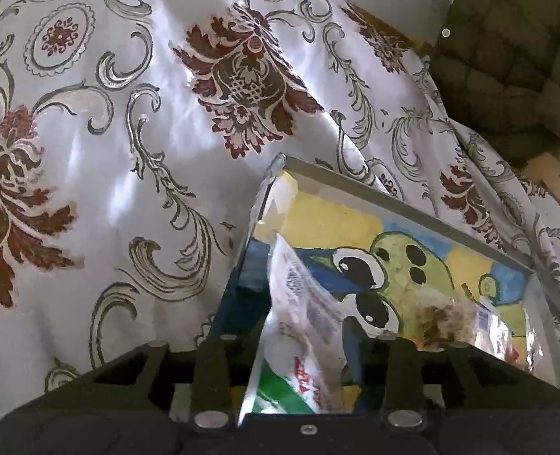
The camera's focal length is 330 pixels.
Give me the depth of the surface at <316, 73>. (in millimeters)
353mm

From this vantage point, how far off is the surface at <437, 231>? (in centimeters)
31.9cm

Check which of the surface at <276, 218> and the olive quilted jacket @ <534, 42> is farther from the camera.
the olive quilted jacket @ <534, 42>

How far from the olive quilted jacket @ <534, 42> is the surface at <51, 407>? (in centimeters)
75.3cm

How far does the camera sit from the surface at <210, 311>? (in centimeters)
20.5cm

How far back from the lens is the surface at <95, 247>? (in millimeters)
179mm

